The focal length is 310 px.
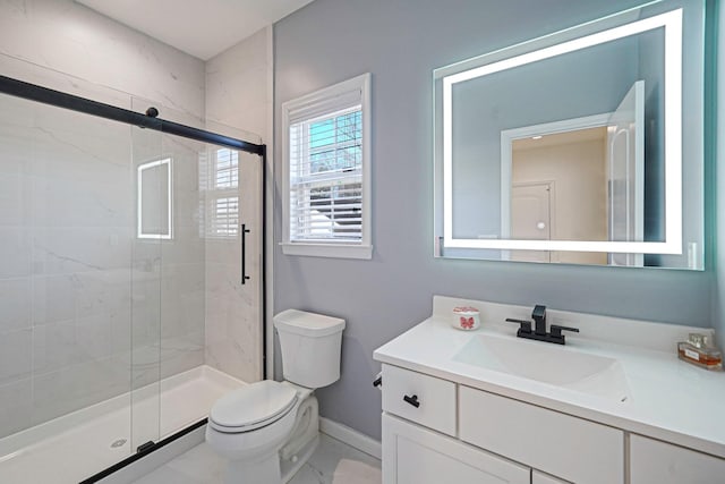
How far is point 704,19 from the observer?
39.6 inches

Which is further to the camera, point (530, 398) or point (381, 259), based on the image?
point (381, 259)

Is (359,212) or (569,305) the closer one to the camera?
(569,305)

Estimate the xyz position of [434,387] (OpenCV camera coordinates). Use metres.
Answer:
(0.23, 0.45, 0.98)

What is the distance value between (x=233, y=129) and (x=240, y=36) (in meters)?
0.75

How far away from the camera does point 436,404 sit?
98 centimetres

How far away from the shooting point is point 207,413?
2076 mm

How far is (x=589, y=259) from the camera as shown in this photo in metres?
1.18

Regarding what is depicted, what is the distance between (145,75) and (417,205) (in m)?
2.28

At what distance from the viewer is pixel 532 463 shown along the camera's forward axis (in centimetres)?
82

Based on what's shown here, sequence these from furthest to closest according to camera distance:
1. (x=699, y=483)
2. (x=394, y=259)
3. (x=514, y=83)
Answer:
1. (x=394, y=259)
2. (x=514, y=83)
3. (x=699, y=483)

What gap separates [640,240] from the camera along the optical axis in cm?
110

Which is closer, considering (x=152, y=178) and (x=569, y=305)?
(x=569, y=305)

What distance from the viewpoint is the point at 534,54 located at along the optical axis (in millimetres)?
1283

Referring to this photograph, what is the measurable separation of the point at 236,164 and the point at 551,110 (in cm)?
197

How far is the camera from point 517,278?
1.32 m

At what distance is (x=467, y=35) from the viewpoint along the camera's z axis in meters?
1.42

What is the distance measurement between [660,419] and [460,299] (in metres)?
0.79

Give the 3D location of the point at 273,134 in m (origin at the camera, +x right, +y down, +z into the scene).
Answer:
(-0.62, -0.75, 2.20)

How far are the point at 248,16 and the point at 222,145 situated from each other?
89 centimetres

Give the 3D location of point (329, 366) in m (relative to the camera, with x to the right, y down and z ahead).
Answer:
(-0.19, 0.70, 1.77)

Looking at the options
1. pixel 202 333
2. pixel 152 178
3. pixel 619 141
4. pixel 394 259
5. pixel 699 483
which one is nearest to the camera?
pixel 699 483

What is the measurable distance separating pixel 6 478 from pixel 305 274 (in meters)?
1.74
